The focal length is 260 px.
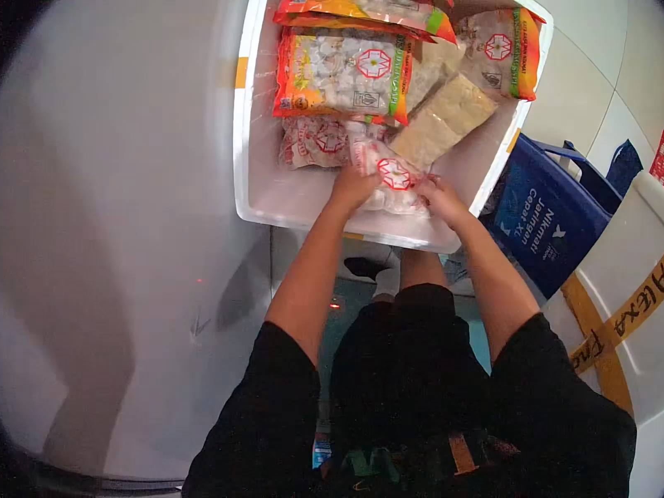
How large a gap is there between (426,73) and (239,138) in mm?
321

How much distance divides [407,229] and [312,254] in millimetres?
217

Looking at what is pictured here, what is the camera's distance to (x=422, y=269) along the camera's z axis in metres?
0.566

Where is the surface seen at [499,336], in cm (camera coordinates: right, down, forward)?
(21.8, 11.6, 26.8)

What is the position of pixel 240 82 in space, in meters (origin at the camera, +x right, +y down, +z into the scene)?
(-0.133, -0.231, 0.284)

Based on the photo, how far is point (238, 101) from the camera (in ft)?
0.996

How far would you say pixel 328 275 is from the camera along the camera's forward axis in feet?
1.129

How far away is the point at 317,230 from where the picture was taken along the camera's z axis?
1.143 feet

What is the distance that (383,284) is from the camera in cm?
86.8

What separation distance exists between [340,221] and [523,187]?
52.0 centimetres

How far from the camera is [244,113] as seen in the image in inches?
12.29

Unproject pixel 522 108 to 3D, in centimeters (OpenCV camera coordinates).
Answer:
(27.5, -21.2, 25.7)

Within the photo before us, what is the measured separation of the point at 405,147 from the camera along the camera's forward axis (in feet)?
1.439

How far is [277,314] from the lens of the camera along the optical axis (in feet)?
1.020

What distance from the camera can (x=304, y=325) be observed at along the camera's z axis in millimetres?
314

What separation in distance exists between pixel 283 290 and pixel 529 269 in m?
0.628
